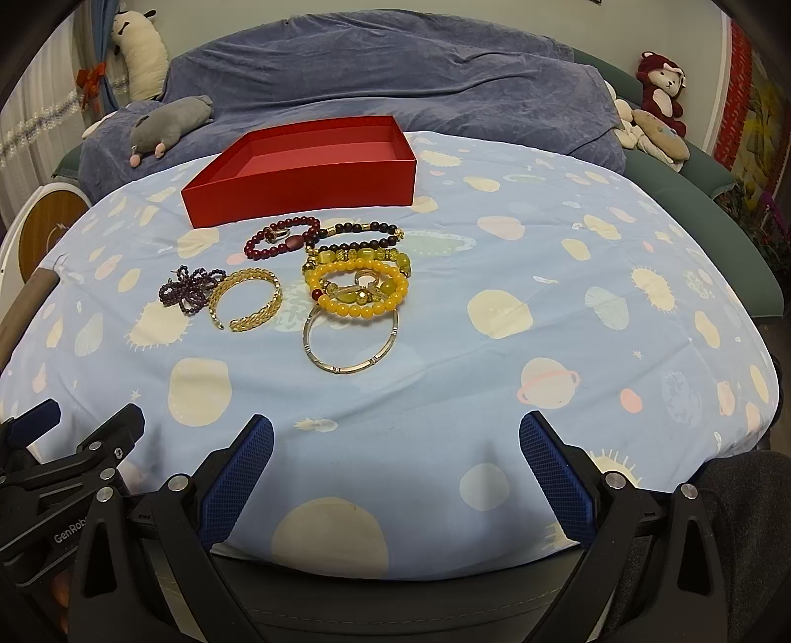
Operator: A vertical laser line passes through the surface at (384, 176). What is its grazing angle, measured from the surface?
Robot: 0 degrees
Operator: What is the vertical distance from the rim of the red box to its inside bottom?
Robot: 0.05 m
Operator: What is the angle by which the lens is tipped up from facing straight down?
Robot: 41 degrees
